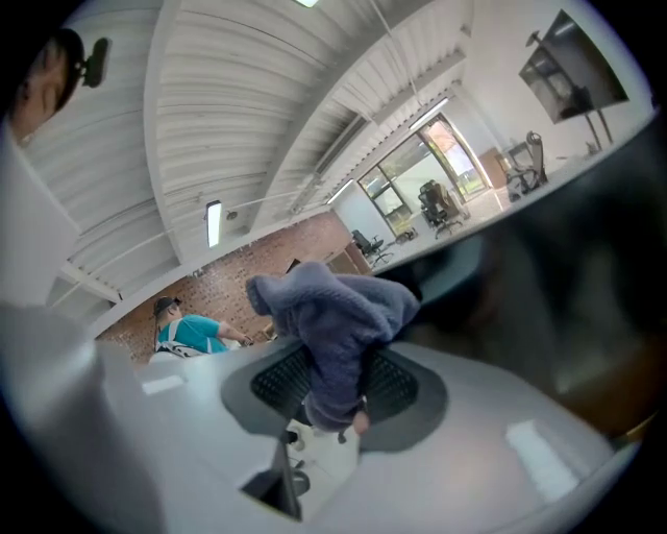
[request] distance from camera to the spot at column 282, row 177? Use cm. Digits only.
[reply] 278.0
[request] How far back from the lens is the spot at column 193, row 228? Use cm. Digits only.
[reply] 212.0
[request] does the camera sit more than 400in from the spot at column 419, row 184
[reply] No.
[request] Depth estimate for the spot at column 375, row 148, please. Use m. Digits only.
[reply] 3.959
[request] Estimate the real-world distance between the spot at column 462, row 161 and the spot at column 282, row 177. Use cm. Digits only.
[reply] 470.6
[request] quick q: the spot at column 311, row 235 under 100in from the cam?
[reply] No.
